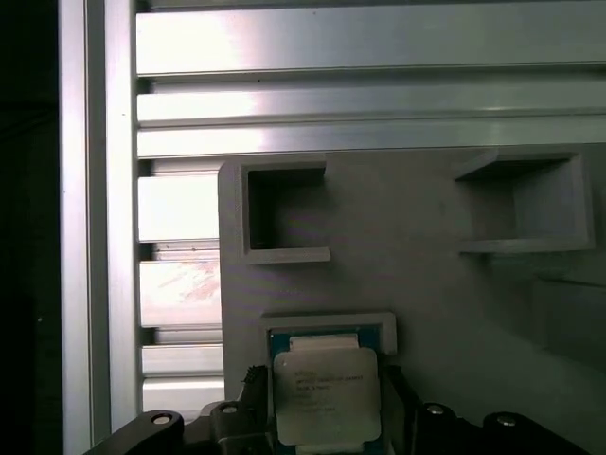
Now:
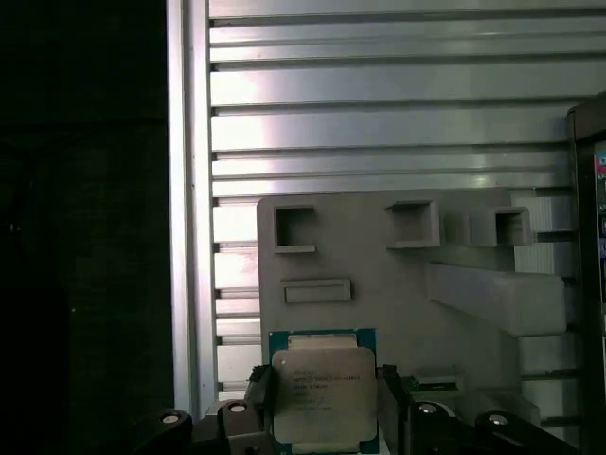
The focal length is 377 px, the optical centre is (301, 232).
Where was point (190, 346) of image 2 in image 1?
[96, 432]
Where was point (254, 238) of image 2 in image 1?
[214, 234]
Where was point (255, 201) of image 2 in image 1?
[215, 166]
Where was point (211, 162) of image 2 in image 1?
[136, 97]
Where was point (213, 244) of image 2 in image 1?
[138, 243]
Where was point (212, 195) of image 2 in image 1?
[137, 156]
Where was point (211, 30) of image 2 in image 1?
out of view
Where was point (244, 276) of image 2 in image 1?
[195, 303]
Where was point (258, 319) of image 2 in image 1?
[220, 384]
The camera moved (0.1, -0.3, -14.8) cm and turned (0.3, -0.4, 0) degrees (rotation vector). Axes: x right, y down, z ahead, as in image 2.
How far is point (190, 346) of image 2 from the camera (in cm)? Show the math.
In image 1: (96, 432)
Lens distortion: small
Corrected for the turn = (96, 432) rotated by (-0.3, 0.4, 0) degrees = (99, 434)
Shift in x = 99 - 190 = -91 px
Pixels from centre = 99 - 301 = -202 px
Depth = (focal length * move right - pixels from centre * move ahead) / shift = (377 * 0.1 - (-202) * (-14.8)) / (-91) = (37.7 - 2989.6) / (-91) = -2951.9 / (-91) = 32.4 cm
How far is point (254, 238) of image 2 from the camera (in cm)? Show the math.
In image 1: (214, 234)
Lens distortion: small
Corrected for the turn = (214, 234) rotated by (-0.3, 0.4, 0) degrees = (217, 236)
Shift in x = 217 - 254 = -37 px
Pixels from centre = 217 - 301 = -84 px
Depth = (focal length * move right - pixels from centre * move ahead) / shift = (377 * 0.1 - (-84) * (-14.8)) / (-37) = (37.7 - 1243.2) / (-37) = -1205.5 / (-37) = 32.6 cm
